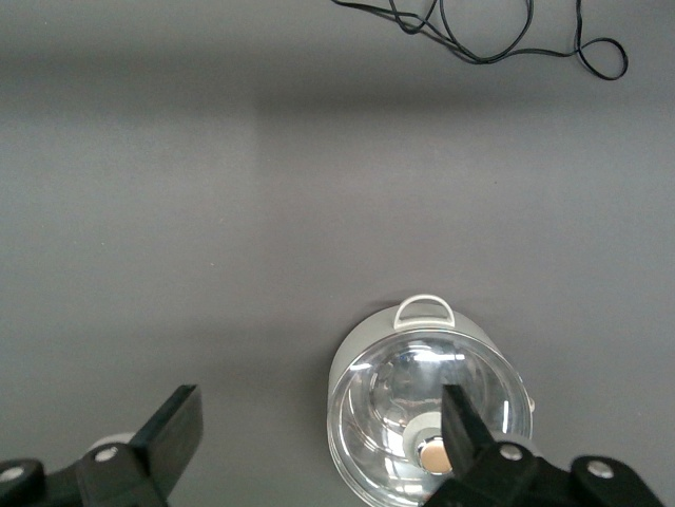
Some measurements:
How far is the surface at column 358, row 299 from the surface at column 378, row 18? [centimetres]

39.3 centimetres

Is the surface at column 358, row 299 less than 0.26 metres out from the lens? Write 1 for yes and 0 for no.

0

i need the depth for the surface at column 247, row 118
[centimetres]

57.5 centimetres

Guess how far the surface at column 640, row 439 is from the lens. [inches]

24.1 inches

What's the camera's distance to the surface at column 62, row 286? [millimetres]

606 millimetres

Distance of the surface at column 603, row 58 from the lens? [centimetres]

55.7 centimetres

